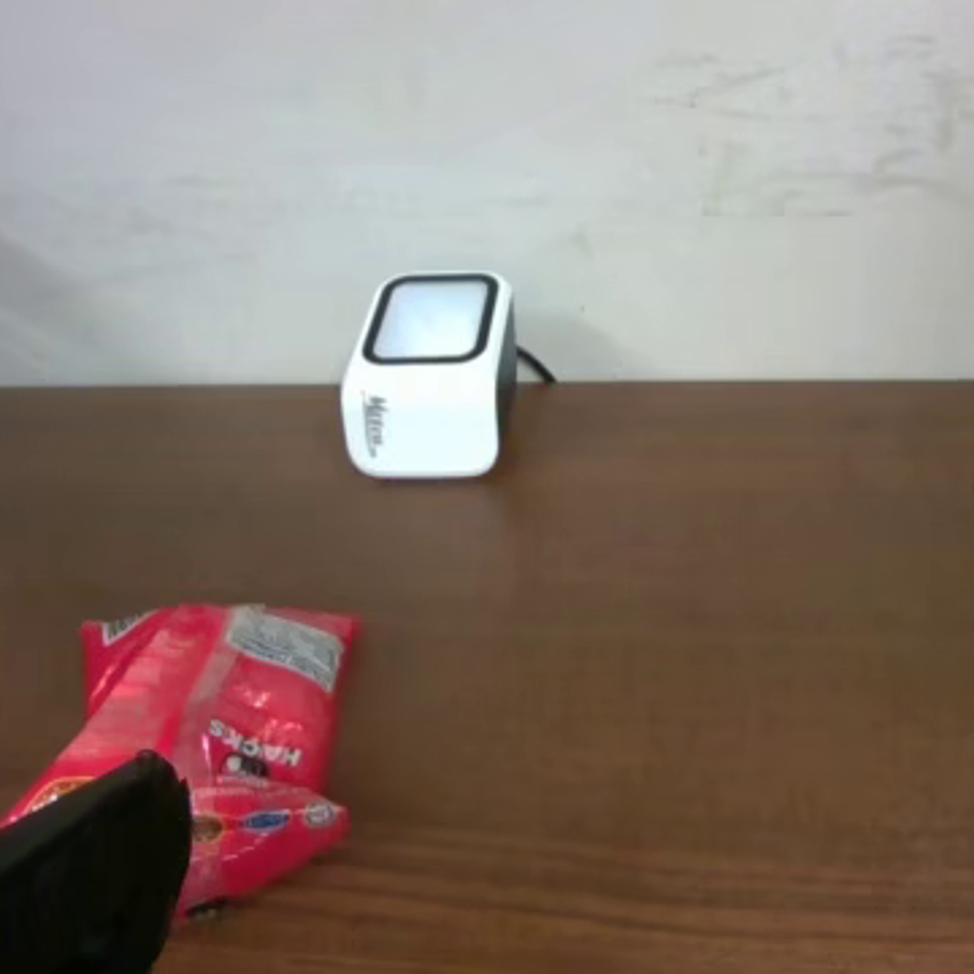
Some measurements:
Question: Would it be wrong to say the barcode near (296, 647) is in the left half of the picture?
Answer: no

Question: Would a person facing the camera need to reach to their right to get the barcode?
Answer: yes

